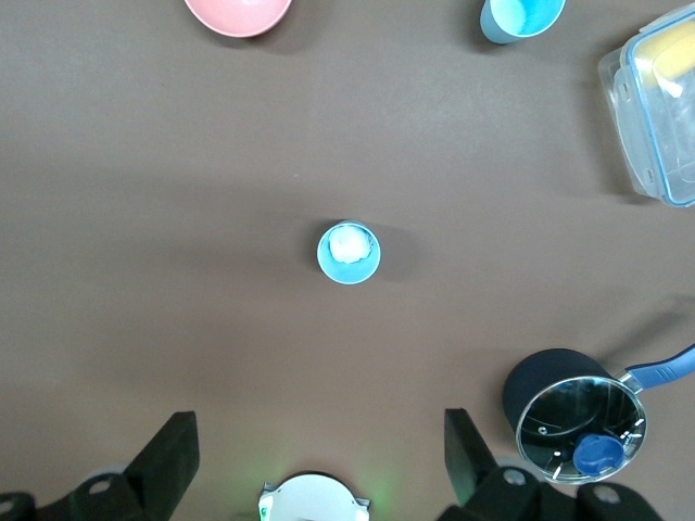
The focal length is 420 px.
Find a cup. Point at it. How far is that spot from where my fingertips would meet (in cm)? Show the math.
Where the fingertips would meet: pixel (322, 415), depth ≈ 16.4 cm
Cup: pixel (507, 21), depth ≈ 49.2 cm
Forward = object depth - fingertip depth = 49.2 - 16.4 = 32.8 cm
Right of the fingertips ≈ 19.7 cm
Down from the fingertips ≈ -34.5 cm
Straight-line distance = √(forward² + right² + down²) = √(32.8² + 19.7² + (-34.5)²) = 51.5 cm
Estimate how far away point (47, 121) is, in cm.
55.3
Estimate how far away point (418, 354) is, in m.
0.627
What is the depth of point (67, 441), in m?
0.701
